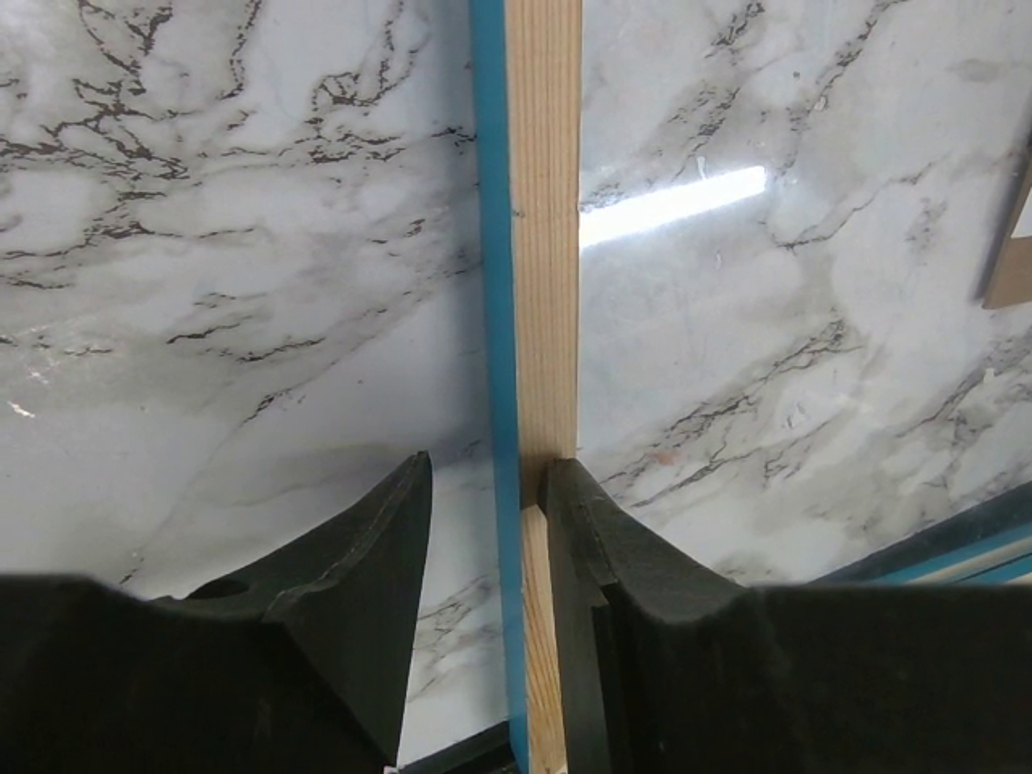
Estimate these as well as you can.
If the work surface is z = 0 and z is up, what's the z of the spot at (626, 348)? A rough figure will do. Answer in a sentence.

It's 0 centimeters up.

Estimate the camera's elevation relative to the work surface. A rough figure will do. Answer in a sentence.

It's 13 centimeters up.

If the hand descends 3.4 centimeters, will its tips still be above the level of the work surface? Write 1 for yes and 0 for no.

0.

